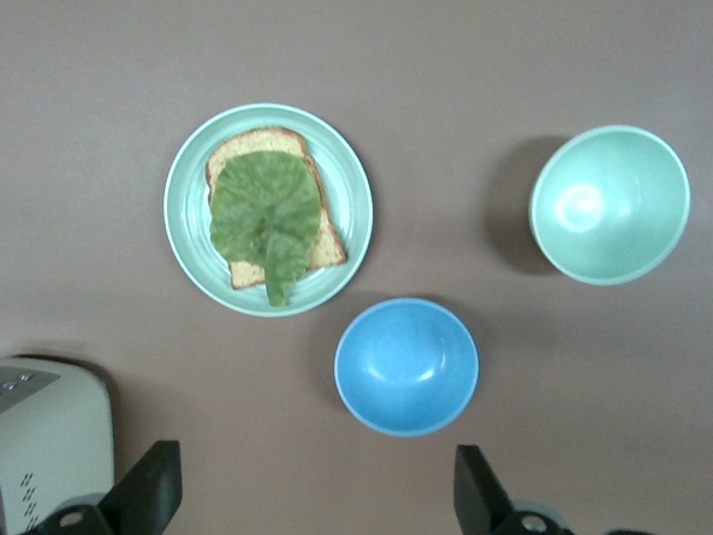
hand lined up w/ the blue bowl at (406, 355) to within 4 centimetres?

no

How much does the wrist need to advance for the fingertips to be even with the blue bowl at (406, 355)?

31.5 centimetres

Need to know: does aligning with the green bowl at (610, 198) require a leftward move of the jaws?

no

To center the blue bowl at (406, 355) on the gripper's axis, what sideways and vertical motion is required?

right by 7.1 centimetres; down by 2.9 centimetres

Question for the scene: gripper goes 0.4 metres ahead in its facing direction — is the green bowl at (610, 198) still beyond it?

no

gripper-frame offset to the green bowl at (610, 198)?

right by 25.7 centimetres; up by 12.7 centimetres; forward by 28.4 centimetres

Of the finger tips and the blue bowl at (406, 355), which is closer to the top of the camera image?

the blue bowl at (406, 355)

